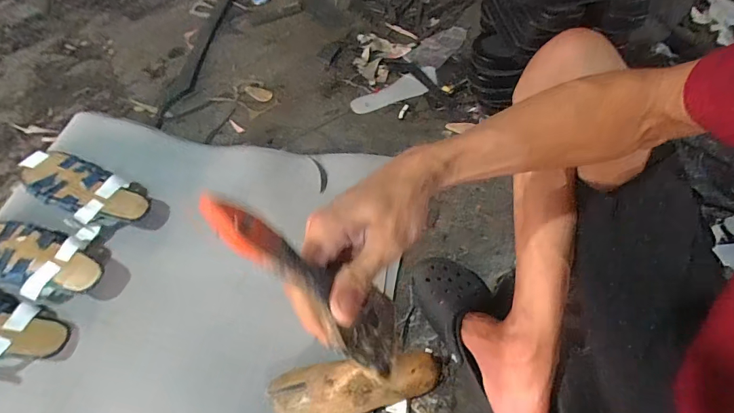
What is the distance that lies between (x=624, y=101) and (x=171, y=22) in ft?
4.04

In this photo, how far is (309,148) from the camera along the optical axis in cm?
85.7

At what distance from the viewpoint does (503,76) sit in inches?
25.59

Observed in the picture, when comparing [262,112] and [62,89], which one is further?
[62,89]

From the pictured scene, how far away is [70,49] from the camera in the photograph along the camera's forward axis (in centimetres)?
110.2

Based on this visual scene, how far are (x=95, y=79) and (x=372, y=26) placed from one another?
71.7 centimetres

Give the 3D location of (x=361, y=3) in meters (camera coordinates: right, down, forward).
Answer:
(-0.015, -0.595, 1.149)

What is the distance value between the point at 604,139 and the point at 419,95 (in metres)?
0.63

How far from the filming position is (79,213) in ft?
2.31

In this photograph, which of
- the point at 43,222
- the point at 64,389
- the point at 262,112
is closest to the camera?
the point at 64,389

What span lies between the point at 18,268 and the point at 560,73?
2.775 feet

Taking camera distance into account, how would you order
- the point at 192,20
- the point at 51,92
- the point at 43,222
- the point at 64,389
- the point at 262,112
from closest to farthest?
the point at 64,389 → the point at 43,222 → the point at 262,112 → the point at 51,92 → the point at 192,20

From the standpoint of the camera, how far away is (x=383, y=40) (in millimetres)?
1045

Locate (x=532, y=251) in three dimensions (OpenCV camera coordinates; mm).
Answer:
(209, 57, 492)

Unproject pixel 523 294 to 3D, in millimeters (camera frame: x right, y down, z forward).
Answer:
(199, 112, 497)

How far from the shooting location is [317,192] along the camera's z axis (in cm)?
77.0

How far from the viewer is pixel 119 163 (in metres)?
0.80

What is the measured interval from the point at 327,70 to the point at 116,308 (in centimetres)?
66.9

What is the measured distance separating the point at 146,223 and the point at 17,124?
48.5cm

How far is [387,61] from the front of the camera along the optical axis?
1001mm

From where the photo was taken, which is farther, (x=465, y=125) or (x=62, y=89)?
(x=62, y=89)

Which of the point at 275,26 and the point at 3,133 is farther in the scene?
the point at 275,26

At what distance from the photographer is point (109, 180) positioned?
2.455ft
